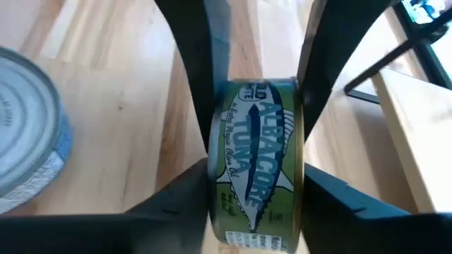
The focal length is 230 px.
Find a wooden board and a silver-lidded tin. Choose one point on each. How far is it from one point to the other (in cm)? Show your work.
Wooden board: pixel (417, 101), depth: about 23.8 cm
Silver-lidded tin: pixel (256, 133), depth: about 8.2 cm
Difference across the image: about 18.8 cm
Depth difference = 23.8 - 8.2 = 15.6 cm
Straight-line distance = sqrt(difference across the image^2 + depth difference^2) = sqrt(18.8^2 + 15.6^2) = 24.4 cm
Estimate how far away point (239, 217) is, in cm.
8.4
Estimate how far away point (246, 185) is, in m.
0.080
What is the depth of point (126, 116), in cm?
16.0
